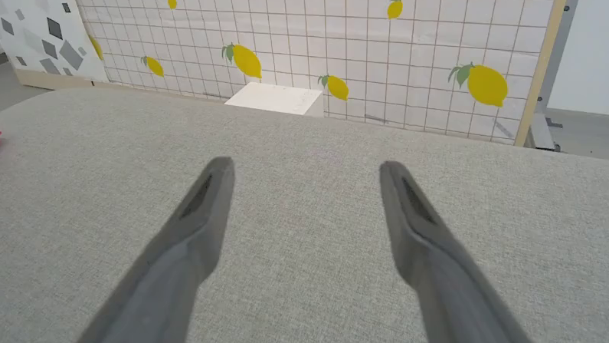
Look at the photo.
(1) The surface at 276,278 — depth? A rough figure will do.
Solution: 10 inches
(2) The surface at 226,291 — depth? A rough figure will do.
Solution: 9 inches
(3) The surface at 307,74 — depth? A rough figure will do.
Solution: 37 inches
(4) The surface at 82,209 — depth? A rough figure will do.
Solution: 12 inches
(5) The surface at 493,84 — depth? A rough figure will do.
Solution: 31 inches
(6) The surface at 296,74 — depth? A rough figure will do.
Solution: 38 inches
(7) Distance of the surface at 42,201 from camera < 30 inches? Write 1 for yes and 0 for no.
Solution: 1
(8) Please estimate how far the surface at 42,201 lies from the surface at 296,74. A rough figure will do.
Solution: 29 inches
